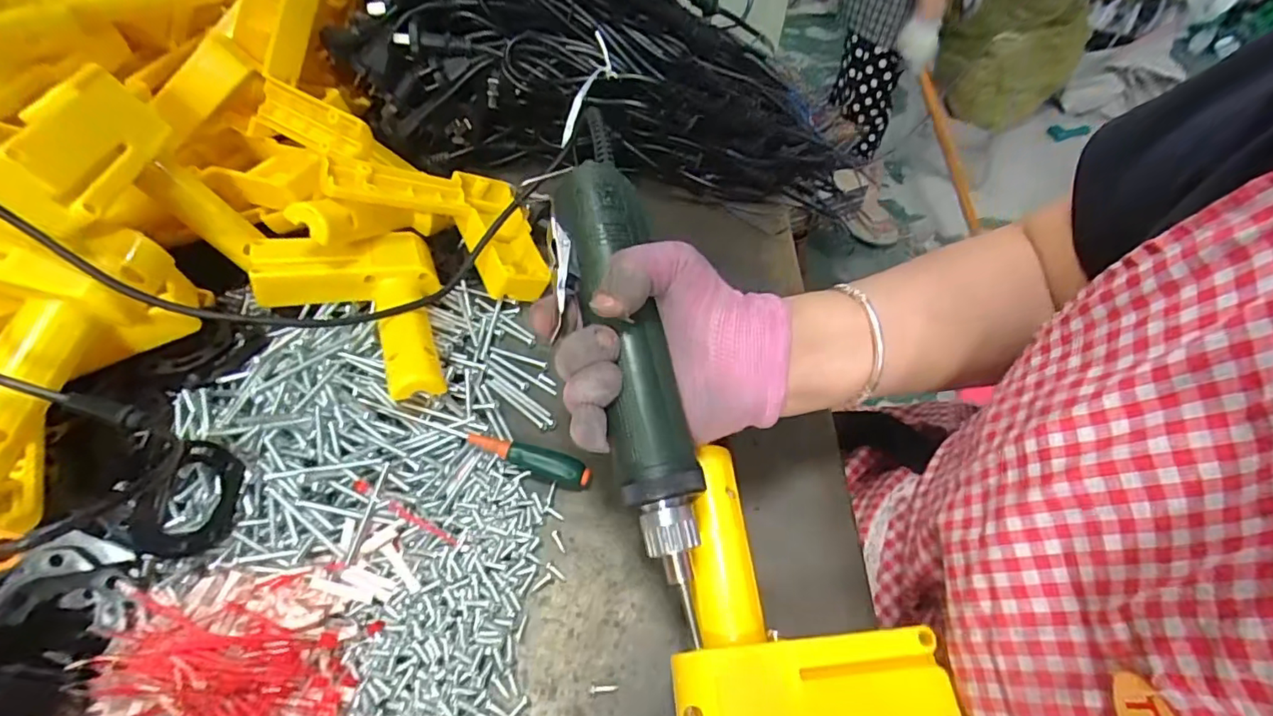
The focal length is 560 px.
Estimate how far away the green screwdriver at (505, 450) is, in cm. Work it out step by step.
Edges: (394, 411), (582, 489)
Physical size across the line of sight ≈ 12.5 cm
Size in pixels = √((582 − 394)² + (489 − 411)²) = 204 px
Distance from the camera = focal length × physical size / size in pixels = 560 × 12.5 / 204 = 34.3 cm
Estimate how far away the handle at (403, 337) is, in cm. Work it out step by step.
Edges: (251, 286), (440, 286)
Physical size across the line of sight ≈ 12.5 cm
Size in pixels = 440 − 251 = 189 px
Distance from the camera = focal length × physical size / size in pixels = 560 × 12.5 / 189 = 37.0 cm
